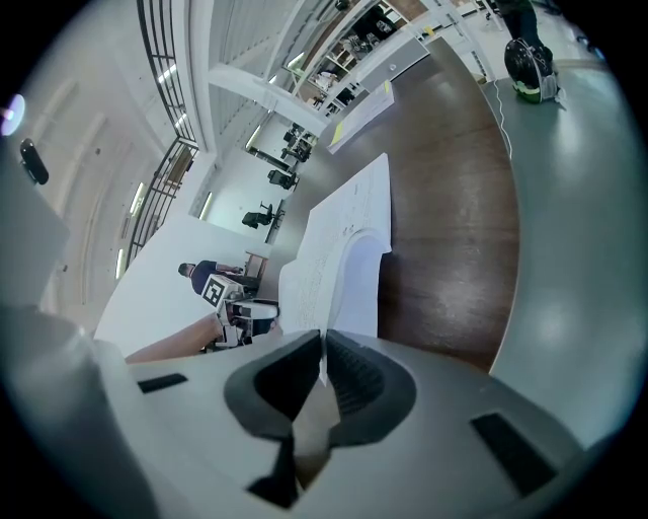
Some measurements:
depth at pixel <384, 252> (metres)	0.176
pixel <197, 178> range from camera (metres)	2.846
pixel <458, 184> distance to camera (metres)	0.120
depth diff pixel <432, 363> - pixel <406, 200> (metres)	-0.121
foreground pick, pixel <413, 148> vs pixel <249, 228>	pixel <413, 148>
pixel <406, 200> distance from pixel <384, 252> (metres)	0.074
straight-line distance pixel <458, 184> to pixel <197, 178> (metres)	4.477
